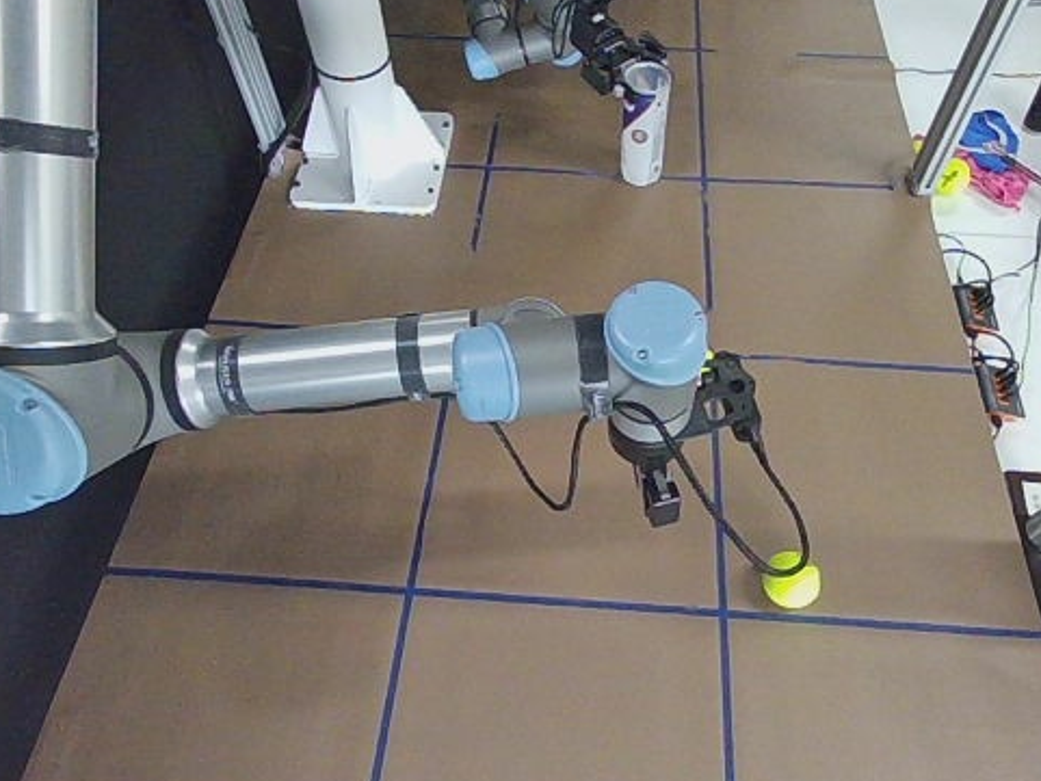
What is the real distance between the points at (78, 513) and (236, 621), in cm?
32.1
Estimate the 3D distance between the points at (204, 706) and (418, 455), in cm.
39.9
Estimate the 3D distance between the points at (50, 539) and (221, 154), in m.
0.755
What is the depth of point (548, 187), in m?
1.448
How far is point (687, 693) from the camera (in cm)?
95.3
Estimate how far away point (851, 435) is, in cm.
115.4
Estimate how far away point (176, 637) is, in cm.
98.7
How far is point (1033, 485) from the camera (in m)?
1.144
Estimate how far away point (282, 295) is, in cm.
130.1
